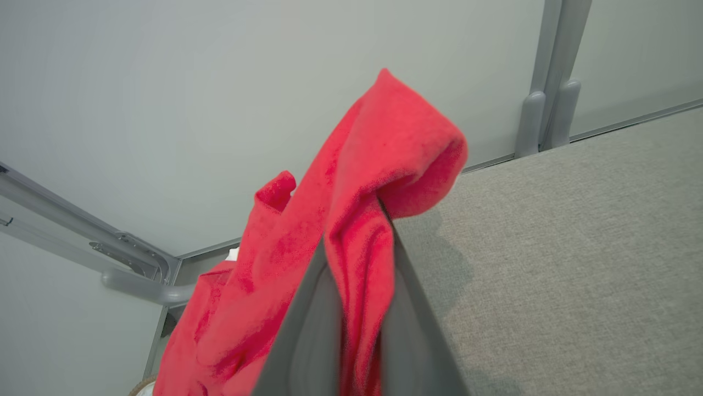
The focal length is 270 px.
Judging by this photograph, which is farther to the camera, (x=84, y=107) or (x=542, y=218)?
(x=84, y=107)

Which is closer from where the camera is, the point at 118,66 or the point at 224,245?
the point at 118,66

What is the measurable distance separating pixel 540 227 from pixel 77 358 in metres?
0.750

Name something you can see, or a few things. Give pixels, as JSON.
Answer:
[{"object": "red garment", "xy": [385, 148]}]

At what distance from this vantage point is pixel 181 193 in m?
0.583

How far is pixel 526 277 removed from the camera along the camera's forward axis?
0.201m

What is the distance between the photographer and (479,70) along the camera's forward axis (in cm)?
43.5

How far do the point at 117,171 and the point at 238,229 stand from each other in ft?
0.930

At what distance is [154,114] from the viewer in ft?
1.457

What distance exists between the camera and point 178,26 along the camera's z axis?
35.3 cm

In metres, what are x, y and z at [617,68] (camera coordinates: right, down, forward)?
(0.465, -0.212, 0.448)

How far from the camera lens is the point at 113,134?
18.22 inches

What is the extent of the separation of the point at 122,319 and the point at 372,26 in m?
0.746

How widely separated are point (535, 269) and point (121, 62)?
0.568 metres

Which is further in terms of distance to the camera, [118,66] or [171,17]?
[118,66]

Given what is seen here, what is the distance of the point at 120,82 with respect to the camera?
0.398 metres

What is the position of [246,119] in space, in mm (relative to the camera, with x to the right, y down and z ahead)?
(-185, -122, 466)

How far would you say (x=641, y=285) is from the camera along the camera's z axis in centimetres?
17.3
